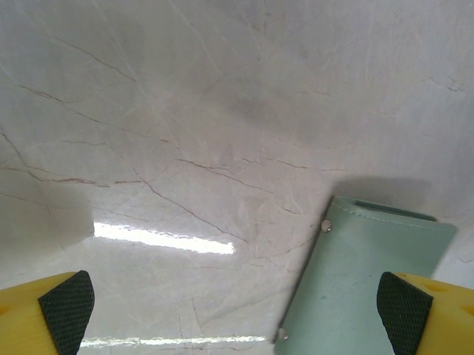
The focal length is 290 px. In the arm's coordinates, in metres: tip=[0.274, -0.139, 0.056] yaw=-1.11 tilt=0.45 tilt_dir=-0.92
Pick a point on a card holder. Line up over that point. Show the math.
Card holder: at (363, 281)
Where the gripper would land: (194, 230)
Error right in the image ≈ 0.086 m
Error up in the image ≈ -0.044 m
Image right, in the arm's axes = (cos(yaw), sin(yaw)) = (cos(-1.11), sin(-1.11)) = (0.445, -0.896)
Image up, in the arm's axes = (-sin(yaw), cos(yaw)) = (0.896, 0.445)
Move = error right * image right + error up * image up = 0.086 * (0.445, -0.896) + (-0.044) * (0.896, 0.445) = (-0.001, -0.097) m
Target = tip + move = (0.274, -0.139) + (-0.001, -0.097) = (0.273, -0.236) m
Length of the move = sqrt((-0.001)^2 + (-0.097)^2) = 0.097 m
Lined up before the move (within 0.02 m)? 0.097 >= 0.02, so no
